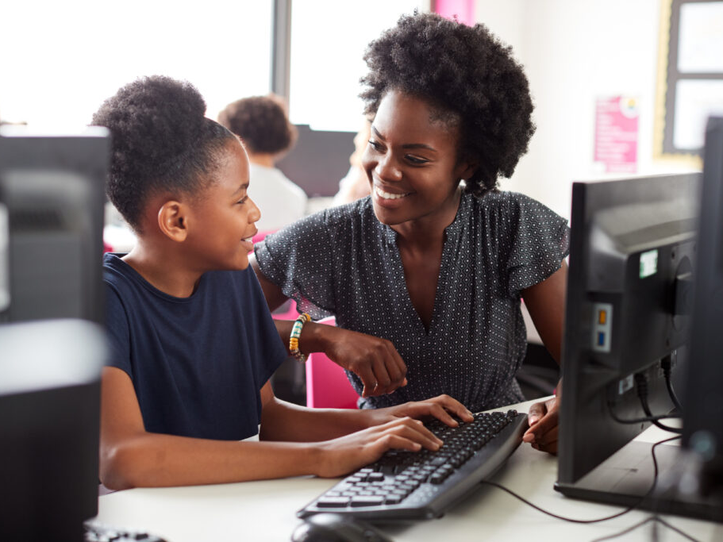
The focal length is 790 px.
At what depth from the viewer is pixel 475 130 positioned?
147cm

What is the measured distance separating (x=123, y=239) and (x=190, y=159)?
1719mm

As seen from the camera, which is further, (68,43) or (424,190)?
(68,43)

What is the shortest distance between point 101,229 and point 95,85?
2814mm

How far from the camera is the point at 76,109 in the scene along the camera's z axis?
3108mm

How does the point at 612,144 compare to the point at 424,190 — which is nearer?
the point at 424,190

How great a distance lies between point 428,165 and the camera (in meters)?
1.39

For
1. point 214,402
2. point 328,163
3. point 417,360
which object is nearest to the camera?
point 214,402

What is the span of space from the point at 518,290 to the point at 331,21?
9.97ft

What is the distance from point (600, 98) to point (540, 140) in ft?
1.27

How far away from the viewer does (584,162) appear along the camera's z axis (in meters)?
4.26

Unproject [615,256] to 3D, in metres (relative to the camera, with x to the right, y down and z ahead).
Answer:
(0.27, -0.02, 0.84)

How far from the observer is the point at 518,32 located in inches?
171

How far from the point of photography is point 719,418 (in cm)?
59

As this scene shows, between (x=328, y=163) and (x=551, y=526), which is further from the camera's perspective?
(x=328, y=163)

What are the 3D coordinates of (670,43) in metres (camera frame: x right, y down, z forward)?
(1.55, -1.14, 3.95)

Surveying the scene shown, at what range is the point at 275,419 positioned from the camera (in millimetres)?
1276

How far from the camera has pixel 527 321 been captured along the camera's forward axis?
206 centimetres

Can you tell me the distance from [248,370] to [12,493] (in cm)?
76

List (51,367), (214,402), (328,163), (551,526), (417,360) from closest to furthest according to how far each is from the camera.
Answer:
(51,367), (551,526), (214,402), (417,360), (328,163)

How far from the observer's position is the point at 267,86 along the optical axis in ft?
12.8

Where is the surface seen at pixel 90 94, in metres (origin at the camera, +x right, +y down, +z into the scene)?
(-1.07, -0.70, 3.11)

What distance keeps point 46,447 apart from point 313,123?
372 centimetres
